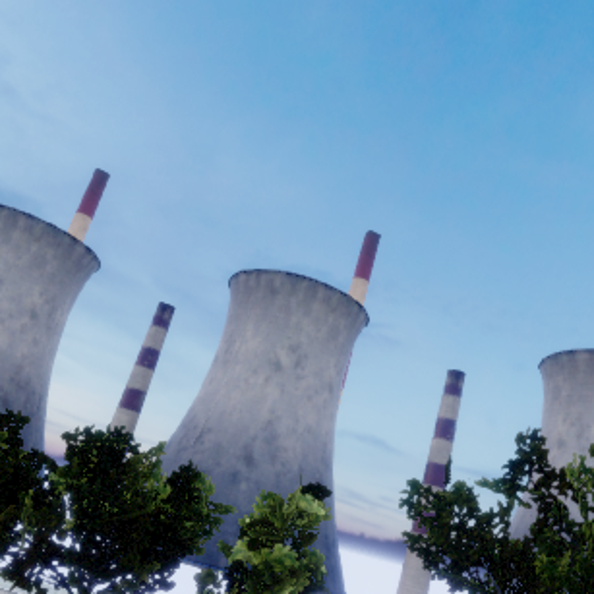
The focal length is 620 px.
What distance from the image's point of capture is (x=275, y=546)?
17258 millimetres

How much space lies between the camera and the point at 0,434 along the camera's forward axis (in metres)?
18.3

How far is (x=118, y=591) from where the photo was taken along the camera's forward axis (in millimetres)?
16753

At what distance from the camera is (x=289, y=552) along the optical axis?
56.8ft

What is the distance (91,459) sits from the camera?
59.4ft

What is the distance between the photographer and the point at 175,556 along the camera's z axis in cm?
1870

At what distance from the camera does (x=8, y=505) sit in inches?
700
